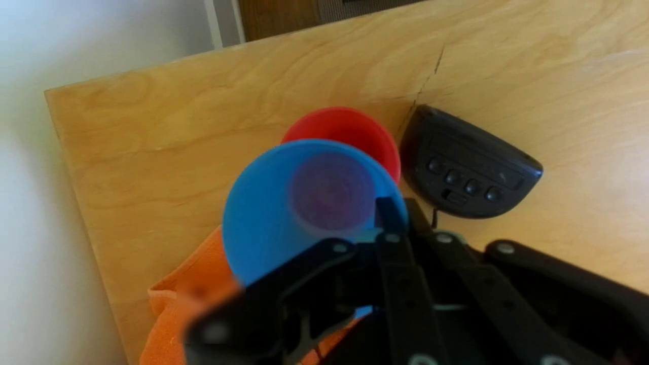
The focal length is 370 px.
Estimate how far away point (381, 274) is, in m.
0.099
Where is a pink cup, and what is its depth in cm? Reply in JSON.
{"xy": [349, 123], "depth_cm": 22.2}
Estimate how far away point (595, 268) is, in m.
0.303
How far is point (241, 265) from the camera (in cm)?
17.3
